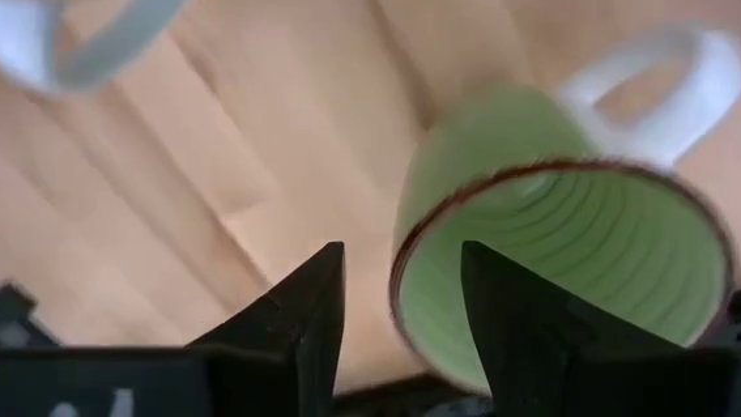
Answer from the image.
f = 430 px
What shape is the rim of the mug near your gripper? Round, like a ring
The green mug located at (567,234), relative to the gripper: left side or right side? Right
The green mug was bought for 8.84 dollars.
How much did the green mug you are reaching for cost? The green mug cost 8.84 dollars.
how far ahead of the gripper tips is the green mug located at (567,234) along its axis 0.041 metres
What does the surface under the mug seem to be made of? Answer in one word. Wood
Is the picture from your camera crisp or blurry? Somewhat blurry
